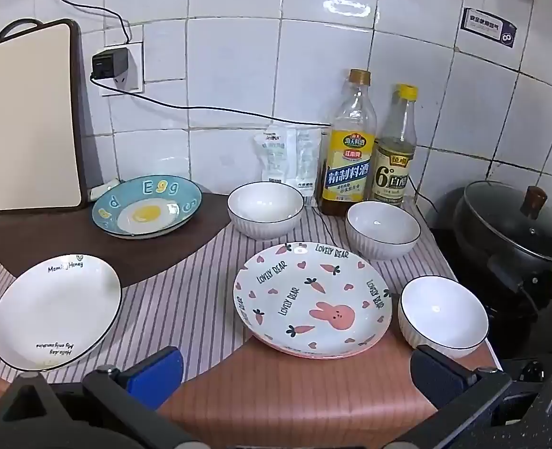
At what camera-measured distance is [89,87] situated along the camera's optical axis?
0.559 m

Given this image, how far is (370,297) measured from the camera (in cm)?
45.4

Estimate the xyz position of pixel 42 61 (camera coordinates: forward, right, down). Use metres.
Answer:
(0.492, -0.425, -0.313)

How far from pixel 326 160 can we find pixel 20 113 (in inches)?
23.83

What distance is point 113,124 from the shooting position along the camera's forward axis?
60.7 cm

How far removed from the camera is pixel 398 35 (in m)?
0.521

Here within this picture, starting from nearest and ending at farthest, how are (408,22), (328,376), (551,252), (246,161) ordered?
(328,376) < (551,252) < (408,22) < (246,161)

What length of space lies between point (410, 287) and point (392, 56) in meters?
0.396

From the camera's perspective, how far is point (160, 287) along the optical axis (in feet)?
1.541

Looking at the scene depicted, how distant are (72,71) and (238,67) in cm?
29.9

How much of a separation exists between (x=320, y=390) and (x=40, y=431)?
348mm

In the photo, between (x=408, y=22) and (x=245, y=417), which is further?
(x=408, y=22)

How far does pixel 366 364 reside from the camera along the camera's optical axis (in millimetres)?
383

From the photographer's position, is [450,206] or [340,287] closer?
[340,287]

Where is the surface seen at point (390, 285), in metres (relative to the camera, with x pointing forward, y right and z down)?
(0.501, 0.170, 0.088)

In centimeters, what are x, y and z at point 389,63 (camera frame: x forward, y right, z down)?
(55.1, 19.2, -28.6)

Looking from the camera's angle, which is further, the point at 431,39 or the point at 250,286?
the point at 431,39

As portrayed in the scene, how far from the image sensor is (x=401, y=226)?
56.1cm

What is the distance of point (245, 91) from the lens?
0.585 m

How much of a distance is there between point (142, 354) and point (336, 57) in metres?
0.535

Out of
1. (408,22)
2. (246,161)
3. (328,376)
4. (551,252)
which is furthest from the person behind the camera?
(246,161)

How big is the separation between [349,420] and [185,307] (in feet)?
0.818

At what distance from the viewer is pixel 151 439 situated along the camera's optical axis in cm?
5.6
